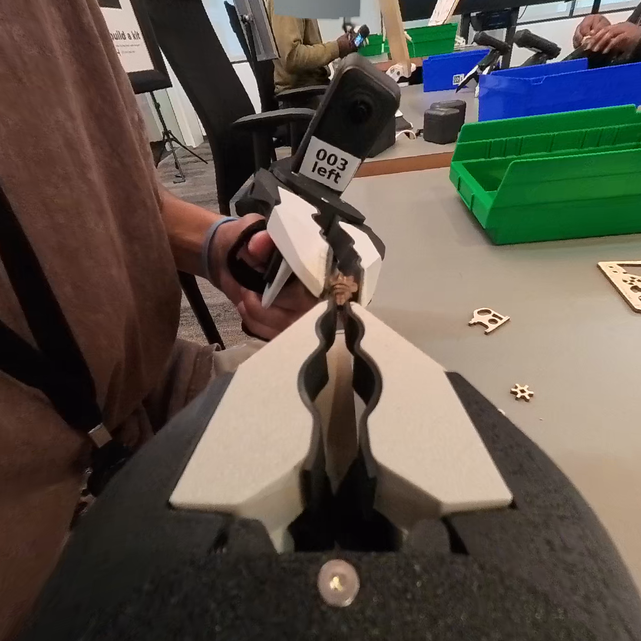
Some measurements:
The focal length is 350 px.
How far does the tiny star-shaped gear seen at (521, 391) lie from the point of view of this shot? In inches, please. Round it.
About 10 in
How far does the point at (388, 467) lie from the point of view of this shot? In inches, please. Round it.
About 3 in
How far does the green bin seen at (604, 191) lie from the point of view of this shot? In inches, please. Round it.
About 15 in
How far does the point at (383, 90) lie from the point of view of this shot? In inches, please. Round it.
About 9 in
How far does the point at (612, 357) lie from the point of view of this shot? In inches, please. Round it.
About 11 in
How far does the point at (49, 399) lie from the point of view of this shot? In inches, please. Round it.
About 8 in
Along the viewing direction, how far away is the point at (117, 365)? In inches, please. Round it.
About 10 in
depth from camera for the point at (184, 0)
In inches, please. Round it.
About 47 in
